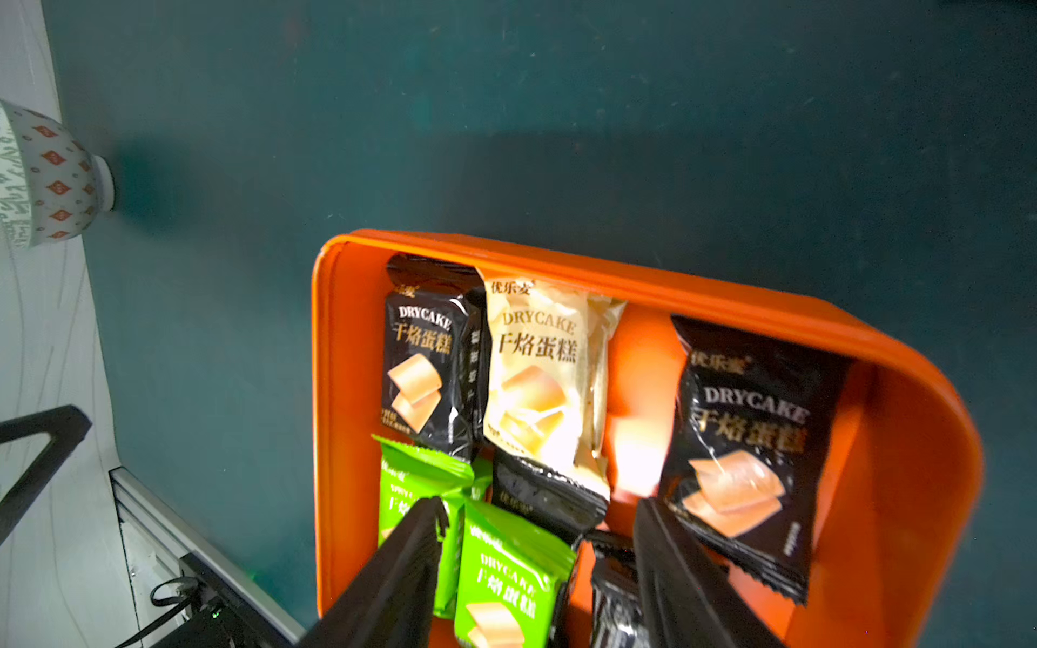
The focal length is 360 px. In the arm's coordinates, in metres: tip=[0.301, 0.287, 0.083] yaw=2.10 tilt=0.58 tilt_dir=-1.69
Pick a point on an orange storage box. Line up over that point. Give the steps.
Orange storage box: at (869, 516)
Spot straight below the gripper: (588, 443)
Gap right in the picture ≈ 0.081 m
Gap up in the picture ≈ 0.002 m
Picture right, in the arm's axes = (cos(yaw), sin(yaw)) = (cos(2.10), sin(2.10)) = (-0.505, 0.863)
Picture up, in the arm's axes = (-sin(yaw), cos(yaw)) = (-0.863, -0.505)
Move = gap right × picture right + gap up × picture up = 0.081 × (-0.505, 0.863) + 0.002 × (-0.863, -0.505) = (-0.043, 0.069) m
Target = tip + move = (0.301, 0.287) + (-0.043, 0.069) = (0.258, 0.356) m
Distance to move = √((-0.043)² + 0.069²) = 0.081 m
Lined up already (within 0.02 m)? 0.081 ≥ 0.02, so no
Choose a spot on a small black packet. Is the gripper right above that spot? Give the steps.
Small black packet: at (534, 491)
Spot straight below the gripper: (588, 443)
Gap right in the picture ≈ -0.022 m
Gap up in the picture ≈ -0.024 m
Picture right, in the arm's axes = (cos(yaw), sin(yaw)) = (cos(2.10), sin(2.10)) = (-0.505, 0.863)
Picture up, in the arm's axes = (-sin(yaw), cos(yaw)) = (-0.863, -0.505)
Move = gap right × picture right + gap up × picture up = -0.022 × (-0.505, 0.863) + (-0.024) × (-0.863, -0.505) = (0.032, -0.007) m
Target = tip + move = (0.301, 0.287) + (0.032, -0.007) = (0.333, 0.280) m
Distance to move = √(0.032² + (-0.007)²) = 0.033 m
Lined up (within 0.02 m)? 0.033 ≥ 0.02, so no
